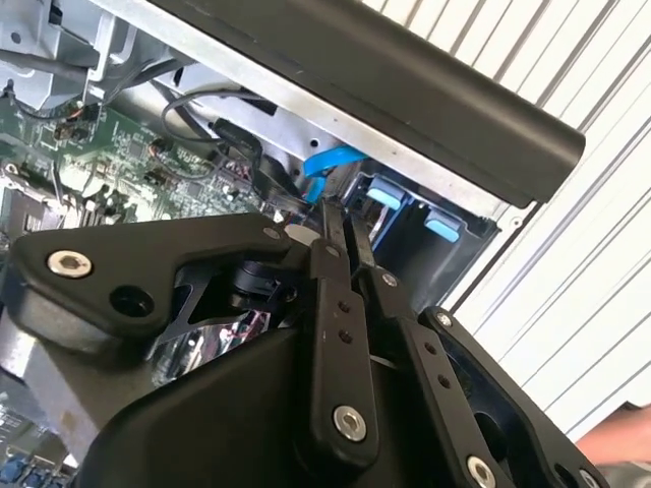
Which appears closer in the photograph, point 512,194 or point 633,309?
point 512,194

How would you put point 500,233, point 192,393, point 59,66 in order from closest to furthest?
point 192,393
point 500,233
point 59,66

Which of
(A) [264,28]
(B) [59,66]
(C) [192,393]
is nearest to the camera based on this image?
(C) [192,393]

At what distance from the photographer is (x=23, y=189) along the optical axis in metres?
0.37

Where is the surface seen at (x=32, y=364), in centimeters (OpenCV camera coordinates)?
(-4.9, 2.1, 6.7)

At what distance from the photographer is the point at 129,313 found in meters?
0.07

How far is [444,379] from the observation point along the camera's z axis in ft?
0.28

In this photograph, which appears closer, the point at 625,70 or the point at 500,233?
the point at 500,233

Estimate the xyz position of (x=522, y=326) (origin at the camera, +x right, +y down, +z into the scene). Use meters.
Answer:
(0.188, 0.080, 0.379)

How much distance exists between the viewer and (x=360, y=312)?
0.313 ft

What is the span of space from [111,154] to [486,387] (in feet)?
1.17

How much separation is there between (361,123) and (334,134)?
0.01 metres

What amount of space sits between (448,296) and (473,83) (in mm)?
98

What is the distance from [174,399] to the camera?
6.3cm

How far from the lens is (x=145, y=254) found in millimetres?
81

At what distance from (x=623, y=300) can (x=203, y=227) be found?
39.1 centimetres

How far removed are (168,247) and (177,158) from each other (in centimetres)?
28.3

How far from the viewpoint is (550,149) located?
0.532ft

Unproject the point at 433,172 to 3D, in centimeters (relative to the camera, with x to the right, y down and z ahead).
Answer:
(4.6, -3.0, 17.0)

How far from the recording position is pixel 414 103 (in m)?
0.16

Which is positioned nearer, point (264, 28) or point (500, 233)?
point (264, 28)

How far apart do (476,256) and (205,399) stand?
0.15 metres

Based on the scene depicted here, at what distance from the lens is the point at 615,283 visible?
346 millimetres
